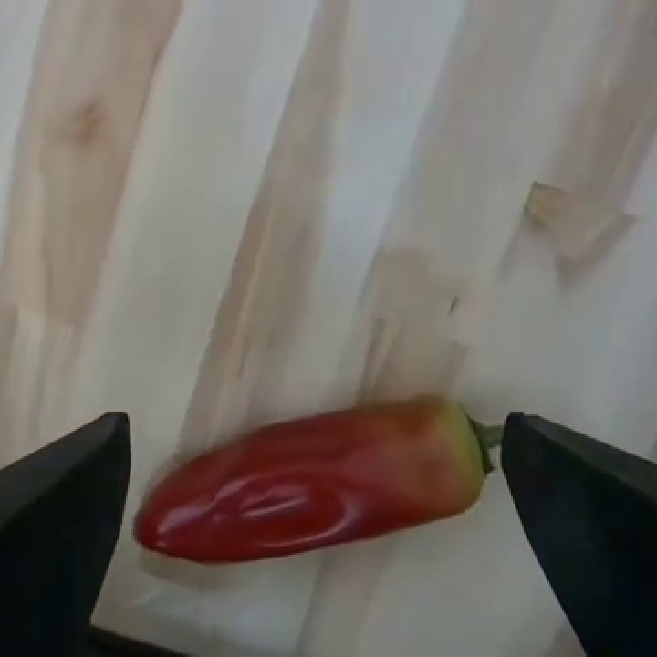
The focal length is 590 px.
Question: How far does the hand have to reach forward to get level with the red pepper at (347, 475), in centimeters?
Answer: ~6.5 cm.

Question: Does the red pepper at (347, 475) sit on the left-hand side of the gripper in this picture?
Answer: No.

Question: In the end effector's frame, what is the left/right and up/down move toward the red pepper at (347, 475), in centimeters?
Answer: 1.6 cm right and 5.1 cm down.

